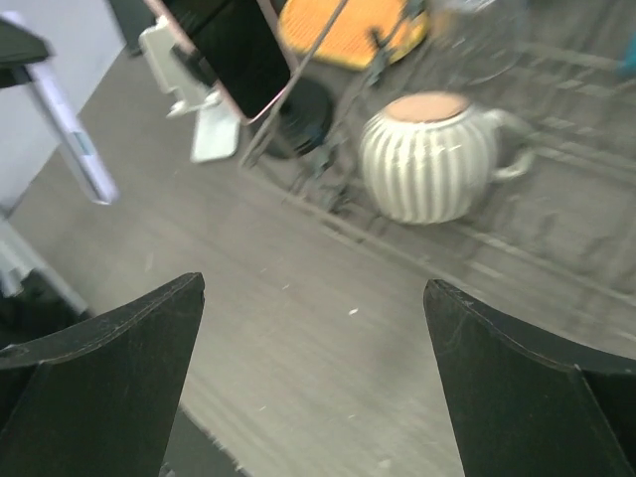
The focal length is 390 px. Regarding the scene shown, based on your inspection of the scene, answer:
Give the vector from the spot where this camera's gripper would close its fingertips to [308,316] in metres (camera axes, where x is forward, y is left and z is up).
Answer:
(0.253, 0.008, -0.063)

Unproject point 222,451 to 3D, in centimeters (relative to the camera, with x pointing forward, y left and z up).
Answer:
(39.4, 9.9, -21.8)

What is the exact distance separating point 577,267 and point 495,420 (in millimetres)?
300

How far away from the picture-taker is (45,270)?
56.3cm

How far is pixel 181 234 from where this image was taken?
493mm

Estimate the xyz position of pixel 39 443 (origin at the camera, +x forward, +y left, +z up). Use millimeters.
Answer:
(66, 48, -35)

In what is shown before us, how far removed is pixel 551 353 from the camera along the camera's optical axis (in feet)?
0.243

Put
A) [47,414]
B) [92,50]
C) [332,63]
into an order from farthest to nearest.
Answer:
[92,50], [332,63], [47,414]

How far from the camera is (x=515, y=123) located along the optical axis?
282 millimetres

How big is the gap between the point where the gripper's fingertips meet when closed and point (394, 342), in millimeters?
241

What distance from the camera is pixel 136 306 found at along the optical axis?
4.15 inches

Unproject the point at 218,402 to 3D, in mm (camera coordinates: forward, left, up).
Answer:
(411, 108, -175)

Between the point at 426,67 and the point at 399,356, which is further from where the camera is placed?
the point at 426,67

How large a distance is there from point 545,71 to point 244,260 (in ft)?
1.212

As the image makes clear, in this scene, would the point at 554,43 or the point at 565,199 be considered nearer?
the point at 565,199

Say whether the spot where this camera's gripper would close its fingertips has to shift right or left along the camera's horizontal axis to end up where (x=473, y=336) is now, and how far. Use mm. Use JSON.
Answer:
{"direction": "right", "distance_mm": 43}

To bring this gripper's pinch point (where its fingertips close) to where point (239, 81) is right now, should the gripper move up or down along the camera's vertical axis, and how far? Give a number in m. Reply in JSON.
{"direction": "up", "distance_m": 0.153}

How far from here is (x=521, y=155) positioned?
0.297m

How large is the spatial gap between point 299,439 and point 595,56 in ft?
1.522

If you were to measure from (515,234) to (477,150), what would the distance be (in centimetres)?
12.9

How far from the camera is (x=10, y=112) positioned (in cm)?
63.4

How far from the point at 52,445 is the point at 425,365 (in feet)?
1.066

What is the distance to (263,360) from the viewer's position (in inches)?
15.98

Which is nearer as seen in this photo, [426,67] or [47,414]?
[47,414]

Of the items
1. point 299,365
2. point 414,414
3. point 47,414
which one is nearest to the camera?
point 47,414

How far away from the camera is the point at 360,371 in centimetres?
36.8

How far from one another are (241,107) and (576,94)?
31.5cm
